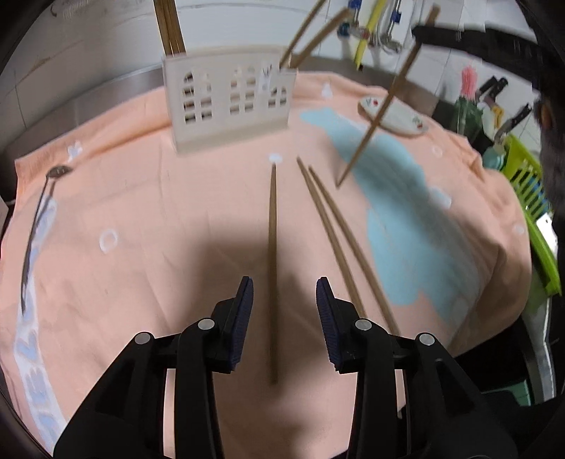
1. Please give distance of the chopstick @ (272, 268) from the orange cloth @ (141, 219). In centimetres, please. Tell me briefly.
Roughly 14.8 cm.
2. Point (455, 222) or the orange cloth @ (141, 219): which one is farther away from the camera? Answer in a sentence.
Point (455, 222) lies farther out.
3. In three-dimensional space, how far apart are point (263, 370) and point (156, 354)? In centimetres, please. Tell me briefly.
Straight line: 9.7 cm.
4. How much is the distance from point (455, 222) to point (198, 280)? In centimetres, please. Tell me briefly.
Somewhere around 35.8 cm.
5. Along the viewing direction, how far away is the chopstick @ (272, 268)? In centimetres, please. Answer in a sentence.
It's about 18.7 cm away.
